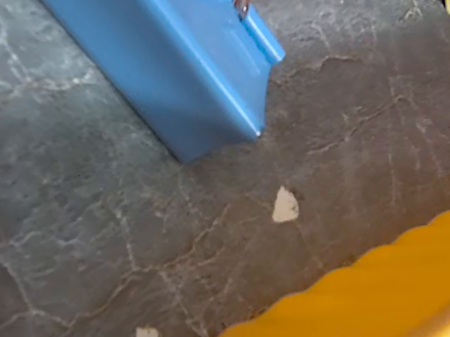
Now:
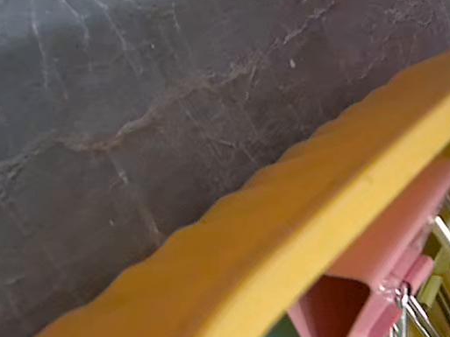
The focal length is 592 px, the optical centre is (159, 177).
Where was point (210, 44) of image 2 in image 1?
out of view
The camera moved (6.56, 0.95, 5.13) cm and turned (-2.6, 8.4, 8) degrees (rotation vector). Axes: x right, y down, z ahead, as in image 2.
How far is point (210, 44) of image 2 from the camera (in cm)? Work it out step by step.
In image 1: out of view, so can't triangulate
Estimated depth ≈ 15.9 cm
